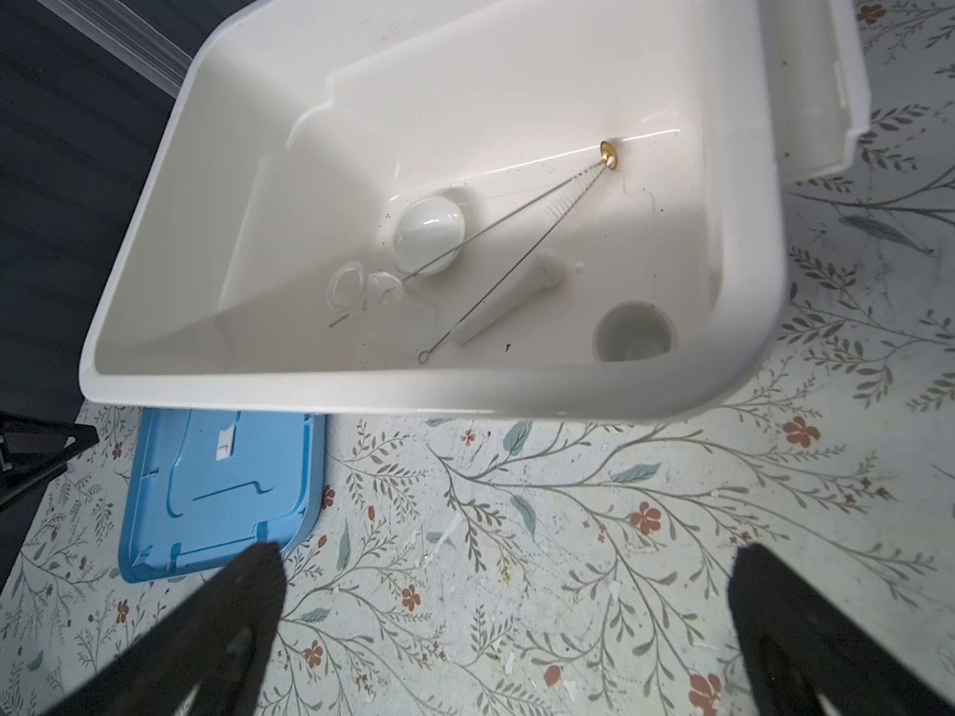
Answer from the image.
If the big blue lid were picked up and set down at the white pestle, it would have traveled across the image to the right.
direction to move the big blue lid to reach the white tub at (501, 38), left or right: right
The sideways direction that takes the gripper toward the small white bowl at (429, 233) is left.
